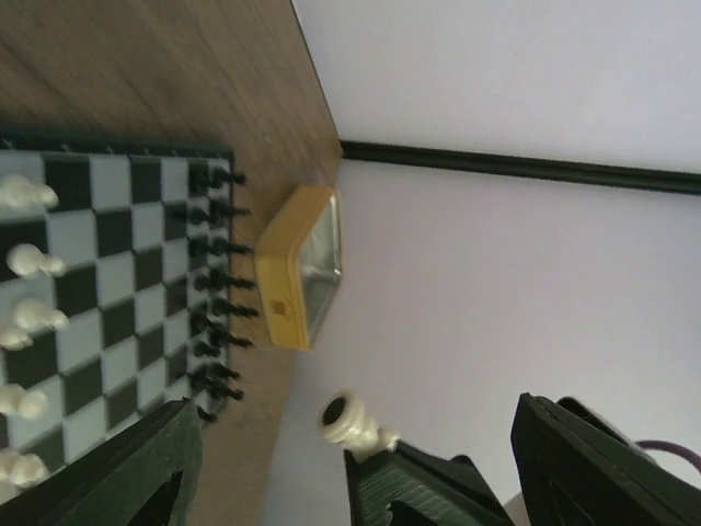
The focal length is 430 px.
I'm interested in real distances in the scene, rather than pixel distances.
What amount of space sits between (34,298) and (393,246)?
65.7cm

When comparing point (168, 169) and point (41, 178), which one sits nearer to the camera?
point (41, 178)

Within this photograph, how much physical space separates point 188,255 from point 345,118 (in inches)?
21.44

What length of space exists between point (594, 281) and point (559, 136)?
262 mm

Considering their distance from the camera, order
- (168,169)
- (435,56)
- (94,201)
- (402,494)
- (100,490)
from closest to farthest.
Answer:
(100,490), (402,494), (94,201), (168,169), (435,56)

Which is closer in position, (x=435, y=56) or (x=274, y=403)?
(x=435, y=56)

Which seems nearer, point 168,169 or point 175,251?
point 168,169

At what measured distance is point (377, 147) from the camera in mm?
874

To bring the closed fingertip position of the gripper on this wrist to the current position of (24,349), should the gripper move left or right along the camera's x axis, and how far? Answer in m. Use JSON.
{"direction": "left", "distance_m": 0.179}

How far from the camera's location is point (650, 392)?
689mm

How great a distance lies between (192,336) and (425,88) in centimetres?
53.3

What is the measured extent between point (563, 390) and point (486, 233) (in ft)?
1.00

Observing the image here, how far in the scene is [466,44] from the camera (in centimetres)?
58.6

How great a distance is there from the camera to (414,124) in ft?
2.60

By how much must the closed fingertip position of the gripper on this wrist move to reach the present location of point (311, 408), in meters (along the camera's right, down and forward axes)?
(-0.078, 0.217, 0.669)

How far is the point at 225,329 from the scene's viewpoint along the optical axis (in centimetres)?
44.0

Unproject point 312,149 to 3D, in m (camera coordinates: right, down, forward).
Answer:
(-0.067, -0.186, 0.680)

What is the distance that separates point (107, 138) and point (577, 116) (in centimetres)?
67.7

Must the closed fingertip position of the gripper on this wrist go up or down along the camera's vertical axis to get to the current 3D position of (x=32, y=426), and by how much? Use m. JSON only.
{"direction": "down", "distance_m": 0.056}

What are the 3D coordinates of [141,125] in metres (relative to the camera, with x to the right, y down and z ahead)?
(-0.157, -0.104, 0.313)

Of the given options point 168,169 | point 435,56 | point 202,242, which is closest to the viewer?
point 168,169

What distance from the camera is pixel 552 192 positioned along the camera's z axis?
0.82 m

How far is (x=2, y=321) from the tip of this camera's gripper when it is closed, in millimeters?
216

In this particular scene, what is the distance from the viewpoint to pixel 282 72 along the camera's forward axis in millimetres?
530

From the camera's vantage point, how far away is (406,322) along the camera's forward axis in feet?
2.58

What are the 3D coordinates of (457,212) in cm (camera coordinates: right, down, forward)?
(19.9, -10.7, 83.7)

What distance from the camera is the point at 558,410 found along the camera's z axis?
0.08 m
